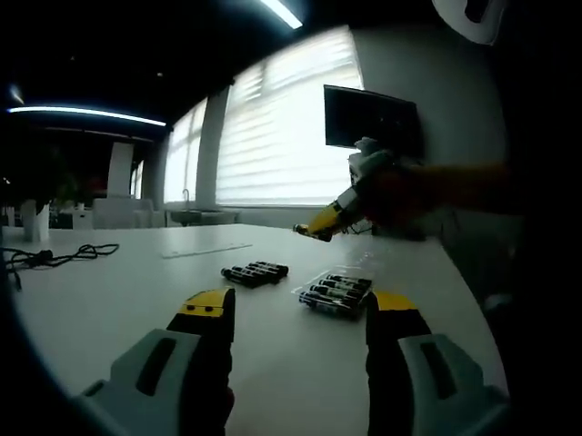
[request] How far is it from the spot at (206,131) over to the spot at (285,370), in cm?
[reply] roughly 309.4cm
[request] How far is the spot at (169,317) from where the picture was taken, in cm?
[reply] The spot at (169,317) sits about 18.1cm away.
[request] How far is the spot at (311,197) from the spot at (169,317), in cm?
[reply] approx 146.9cm
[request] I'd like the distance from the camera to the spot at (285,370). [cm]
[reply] Around 12.5cm.
